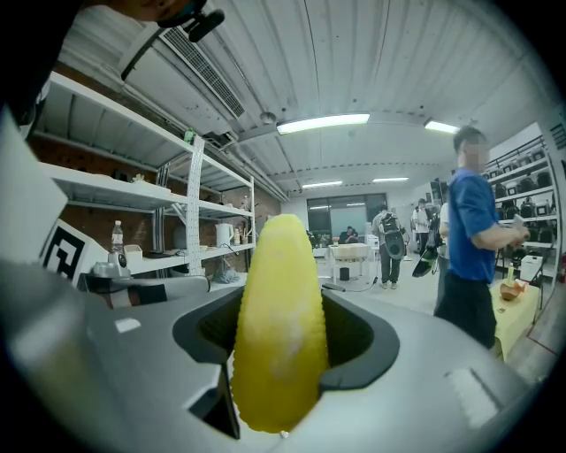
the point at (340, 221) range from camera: 471.3 cm
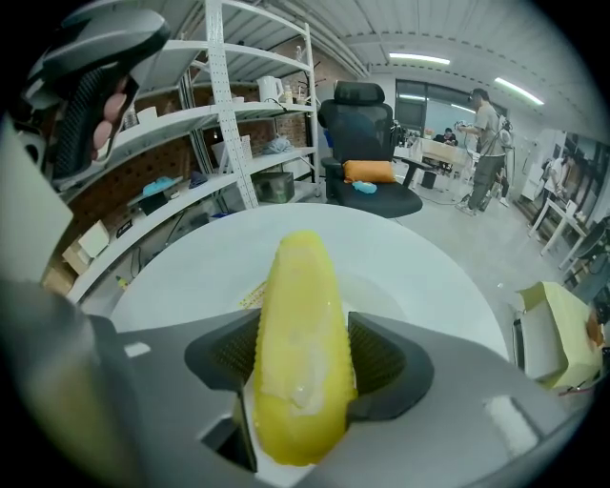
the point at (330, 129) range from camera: 76.4 cm
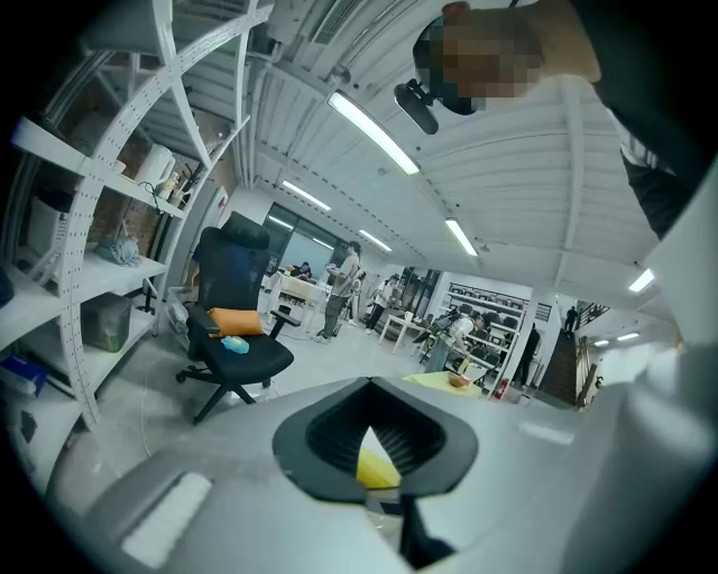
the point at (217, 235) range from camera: 71.2 cm
